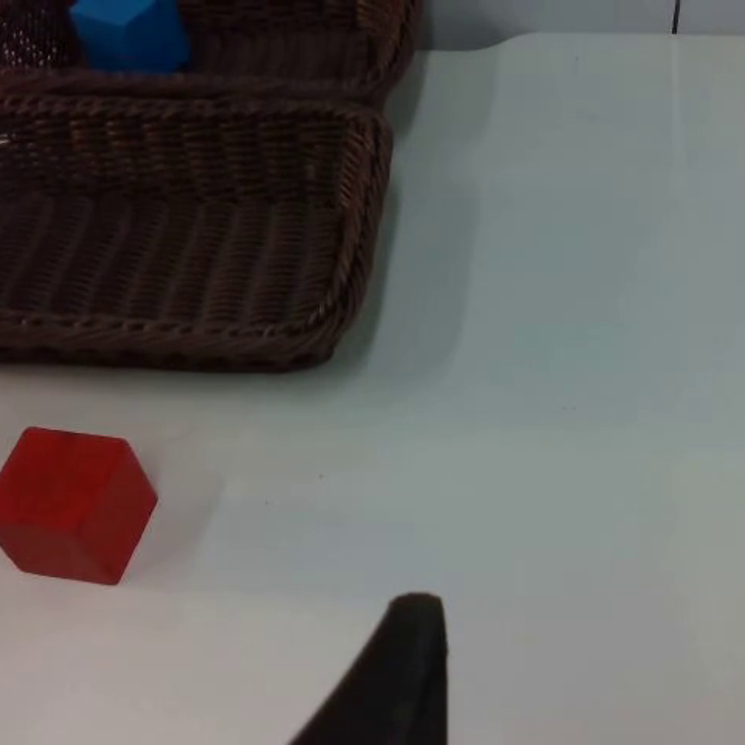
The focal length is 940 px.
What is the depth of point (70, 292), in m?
0.535
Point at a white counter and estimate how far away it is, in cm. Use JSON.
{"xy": [691, 312], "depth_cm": 53.1}
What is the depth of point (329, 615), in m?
0.420
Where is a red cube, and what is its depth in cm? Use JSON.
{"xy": [73, 505], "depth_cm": 40.4}
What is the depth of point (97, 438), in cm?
42.6
